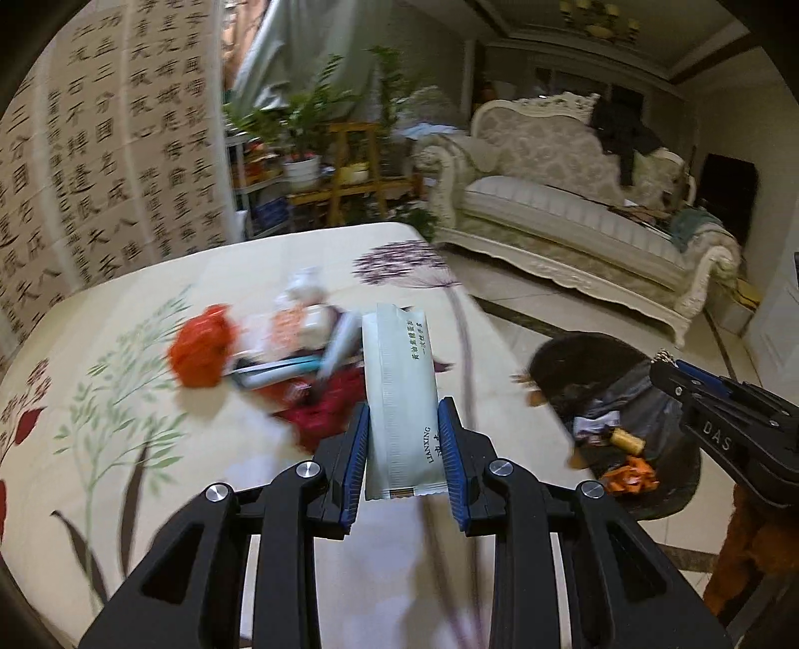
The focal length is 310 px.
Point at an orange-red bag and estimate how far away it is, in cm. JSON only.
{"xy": [200, 348], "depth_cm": 18.8}
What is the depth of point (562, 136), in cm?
147.3
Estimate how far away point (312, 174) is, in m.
1.064
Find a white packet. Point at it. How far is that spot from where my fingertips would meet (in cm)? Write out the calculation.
Where the fingertips would meet: pixel (402, 415), depth ≈ 13.1 cm
White packet: pixel (403, 465), depth ≈ 10.9 cm
Forward = object depth − fingertip depth = 10.9 − 13.1 = -2.2 cm
Right of the fingertips ≈ 0.0 cm
Down from the fingertips ≈ 1.5 cm
Distance = √(forward² + right² + down²) = √((-2.2)² + 0.0² + 1.5²) = 2.7 cm
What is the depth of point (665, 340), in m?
1.227
